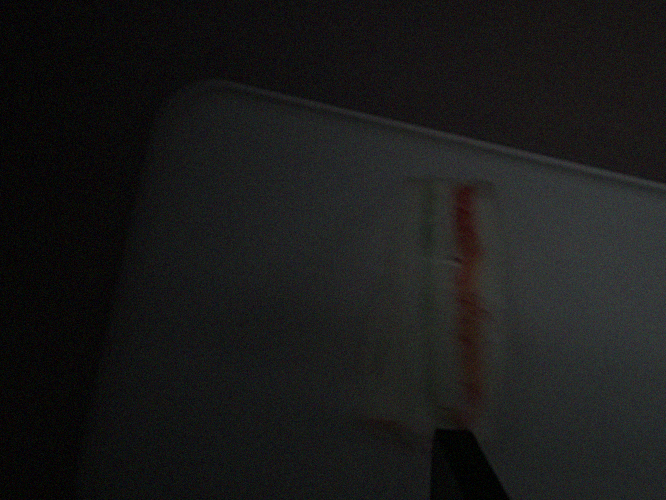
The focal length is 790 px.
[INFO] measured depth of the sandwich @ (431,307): 0.383 meters
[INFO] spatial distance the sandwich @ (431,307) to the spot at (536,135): 0.122 meters
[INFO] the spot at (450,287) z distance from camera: 0.390 meters
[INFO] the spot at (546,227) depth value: 0.443 meters
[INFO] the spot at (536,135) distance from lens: 0.437 meters
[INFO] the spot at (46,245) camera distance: 0.436 meters
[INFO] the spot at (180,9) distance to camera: 0.421 meters
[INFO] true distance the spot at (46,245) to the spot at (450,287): 0.223 meters
